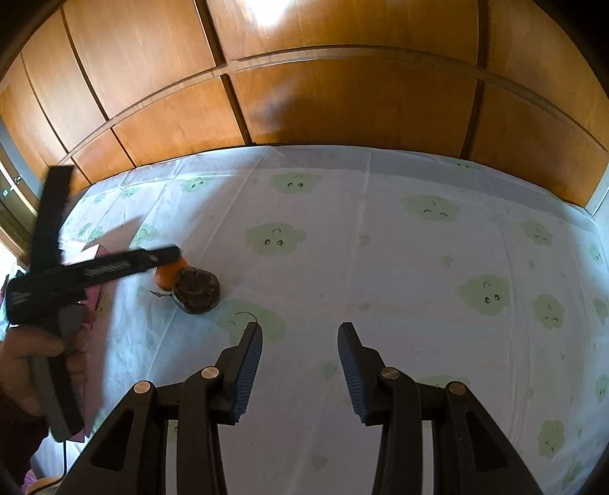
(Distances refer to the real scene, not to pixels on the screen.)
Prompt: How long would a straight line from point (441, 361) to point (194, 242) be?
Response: 29.1 centimetres.

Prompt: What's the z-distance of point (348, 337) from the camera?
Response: 9.9 centimetres.

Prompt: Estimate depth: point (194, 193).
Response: 32.3 centimetres.

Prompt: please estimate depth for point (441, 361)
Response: 15.8 centimetres.

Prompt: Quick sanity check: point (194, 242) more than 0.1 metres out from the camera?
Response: Yes.

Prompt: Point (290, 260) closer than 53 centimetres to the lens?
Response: Yes.

